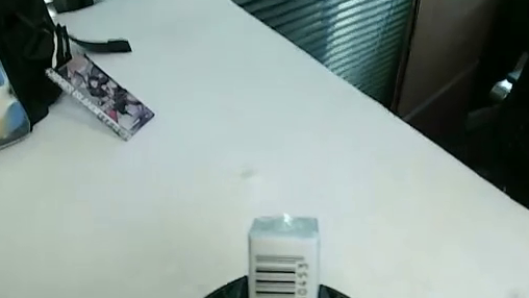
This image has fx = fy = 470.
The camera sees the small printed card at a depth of 0.473m.
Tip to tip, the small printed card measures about 0.094m.
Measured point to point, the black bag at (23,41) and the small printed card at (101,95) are 0.079m apart.
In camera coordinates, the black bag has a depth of 0.421m.
